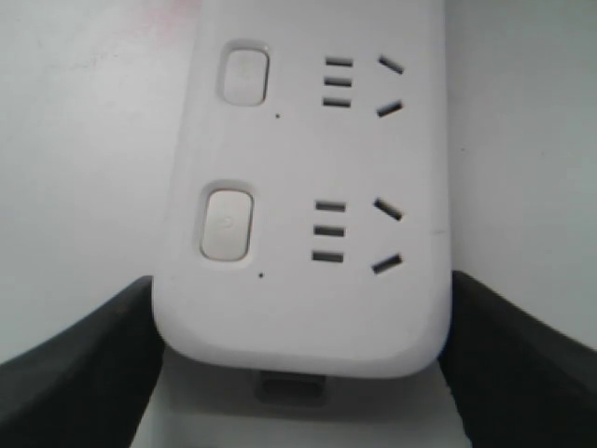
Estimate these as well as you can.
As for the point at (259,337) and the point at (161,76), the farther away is the point at (161,76).
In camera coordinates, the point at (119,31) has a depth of 15.8 centimeters.
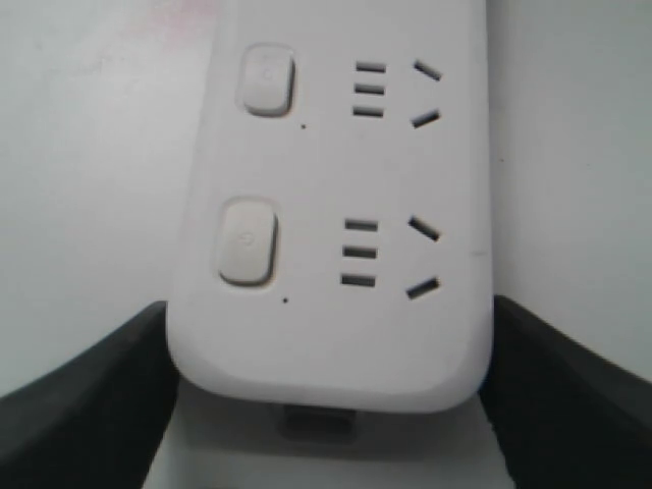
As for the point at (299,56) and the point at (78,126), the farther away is the point at (78,126).
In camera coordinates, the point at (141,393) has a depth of 9.4 centimeters.
